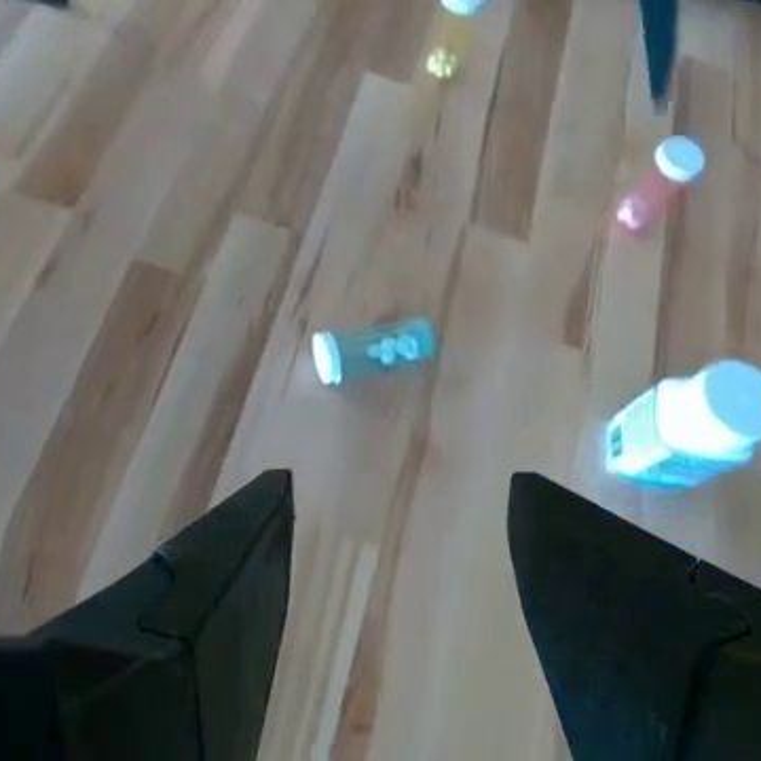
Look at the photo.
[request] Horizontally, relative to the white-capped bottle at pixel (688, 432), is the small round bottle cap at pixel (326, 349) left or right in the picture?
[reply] Left.
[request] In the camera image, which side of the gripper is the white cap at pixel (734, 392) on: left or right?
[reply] Right.
